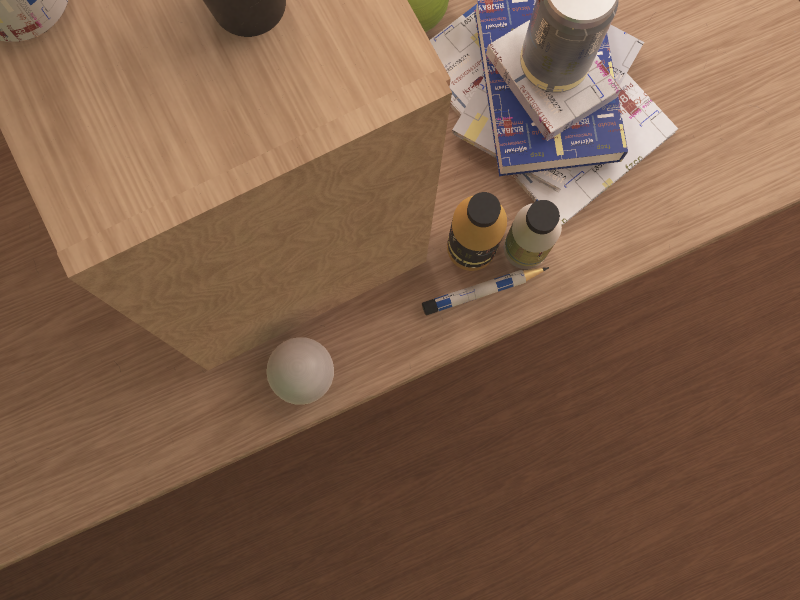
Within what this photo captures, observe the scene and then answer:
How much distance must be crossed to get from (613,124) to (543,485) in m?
0.877

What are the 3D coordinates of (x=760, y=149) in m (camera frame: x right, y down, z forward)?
(0.388, -0.162, 1.074)

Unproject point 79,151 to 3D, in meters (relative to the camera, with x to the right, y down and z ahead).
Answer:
(-0.191, -0.089, 0.594)

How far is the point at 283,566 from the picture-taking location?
170.6 centimetres

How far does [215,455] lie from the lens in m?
1.007

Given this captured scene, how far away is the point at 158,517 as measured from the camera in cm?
172.0

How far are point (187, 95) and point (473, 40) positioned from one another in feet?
1.794

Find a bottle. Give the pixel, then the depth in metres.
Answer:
(533, 234), 0.943 metres

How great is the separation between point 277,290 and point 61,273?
1.030 ft

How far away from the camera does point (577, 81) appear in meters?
0.978

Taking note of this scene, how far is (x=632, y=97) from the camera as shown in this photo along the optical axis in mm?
1071

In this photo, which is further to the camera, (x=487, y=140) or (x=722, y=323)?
(x=722, y=323)

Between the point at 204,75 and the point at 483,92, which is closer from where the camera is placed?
the point at 204,75

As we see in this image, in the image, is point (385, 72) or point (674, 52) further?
point (674, 52)

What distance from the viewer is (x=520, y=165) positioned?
1.019m

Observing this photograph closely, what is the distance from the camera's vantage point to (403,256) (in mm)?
969

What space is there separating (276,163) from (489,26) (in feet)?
1.692

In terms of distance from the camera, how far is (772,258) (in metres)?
1.817
